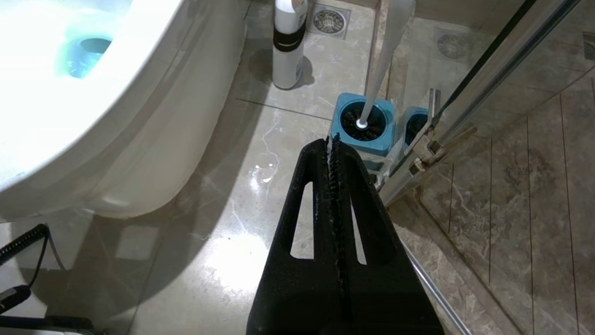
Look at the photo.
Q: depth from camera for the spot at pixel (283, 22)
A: Somewhere near 65 cm.
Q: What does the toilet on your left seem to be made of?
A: Glossy white ceramic
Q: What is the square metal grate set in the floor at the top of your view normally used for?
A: It is normally used to let water on the floor drain away.
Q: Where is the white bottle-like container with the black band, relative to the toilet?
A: It is standing on the floor next to the toilet, to its right.
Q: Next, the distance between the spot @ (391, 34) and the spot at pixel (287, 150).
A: They're about 39 cm apart.
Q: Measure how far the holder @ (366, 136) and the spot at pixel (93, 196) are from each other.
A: roughly 42 cm
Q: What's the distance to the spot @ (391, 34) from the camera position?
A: The spot @ (391, 34) sits about 43 cm away.
